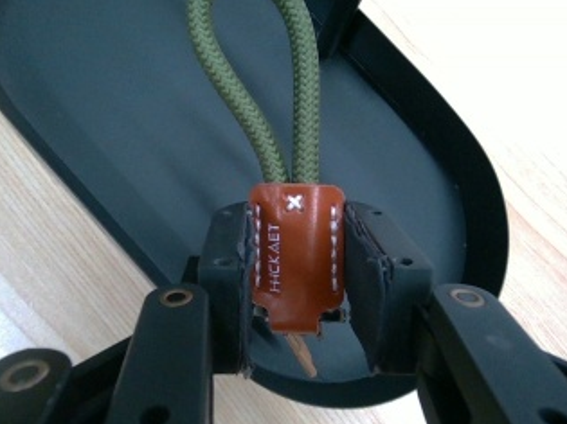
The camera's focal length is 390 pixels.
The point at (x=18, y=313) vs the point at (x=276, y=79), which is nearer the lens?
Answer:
the point at (x=18, y=313)
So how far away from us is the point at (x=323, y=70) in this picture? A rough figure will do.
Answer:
212 mm
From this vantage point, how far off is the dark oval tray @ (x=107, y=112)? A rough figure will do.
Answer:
193 mm
